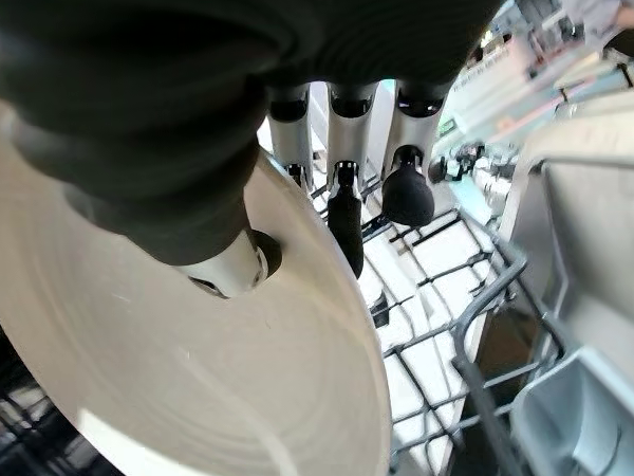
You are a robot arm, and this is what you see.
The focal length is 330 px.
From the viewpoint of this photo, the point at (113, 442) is 17.5 cm away.
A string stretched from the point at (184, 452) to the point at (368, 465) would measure 10.8 cm.
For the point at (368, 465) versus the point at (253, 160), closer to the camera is the point at (253, 160).
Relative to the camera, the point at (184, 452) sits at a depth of 17.4 cm.
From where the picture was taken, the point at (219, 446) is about 17.1 cm away.
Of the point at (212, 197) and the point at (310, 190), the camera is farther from the point at (310, 190).
